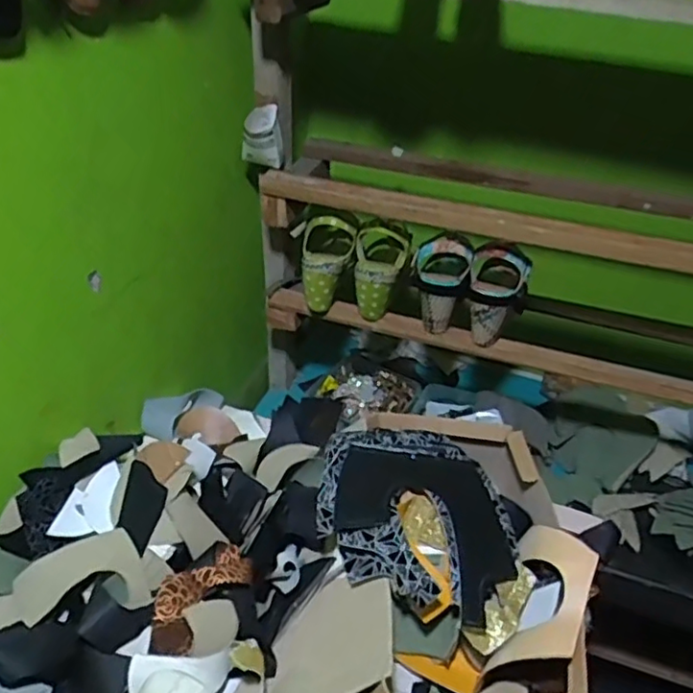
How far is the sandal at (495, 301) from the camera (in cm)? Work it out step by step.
Edge pixels: (507, 243), (483, 347)
True size: about 15.1 cm
Size in the image = sqrt((507 - 483)^2 + (347 - 243)^2) = 107 px
Focal length: about 630 px
Depth = focal length * true size / size in the image = 630 * 15.1 / 107 = 88.9 cm
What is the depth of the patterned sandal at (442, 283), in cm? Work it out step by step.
Edge pixels: (455, 233), (426, 330)
True size: about 14.7 cm
Size in the image = sqrt((455 - 426)^2 + (330 - 233)^2) = 101 px
Depth = focal length * true size / size in the image = 630 * 14.7 / 101 = 91.7 cm
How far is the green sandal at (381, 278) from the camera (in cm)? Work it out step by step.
Edge pixels: (397, 231), (361, 317)
True size: about 13.9 cm
Size in the image = sqrt((397 - 361)^2 + (317 - 231)^2) = 93 px
Depth = focal length * true size / size in the image = 630 * 13.9 / 93 = 94.2 cm
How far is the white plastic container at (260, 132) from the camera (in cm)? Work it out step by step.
Edge pixels: (268, 103), (268, 167)
True size: about 9.2 cm
Size in the image = 167 - 103 = 64 px
Depth = focal length * true size / size in the image = 630 * 9.2 / 64 = 90.6 cm
